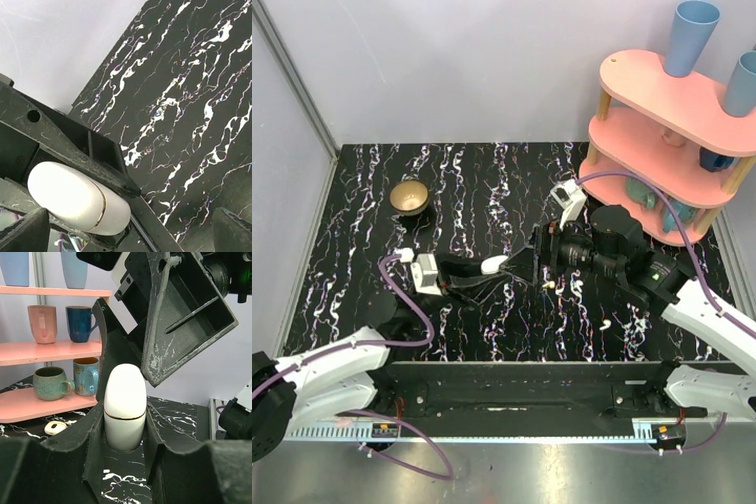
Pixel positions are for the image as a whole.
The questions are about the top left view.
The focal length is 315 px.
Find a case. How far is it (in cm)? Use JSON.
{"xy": [77, 200], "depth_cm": 14.0}
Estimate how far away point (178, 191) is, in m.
0.486
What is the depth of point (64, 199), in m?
0.145
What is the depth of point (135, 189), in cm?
16.7
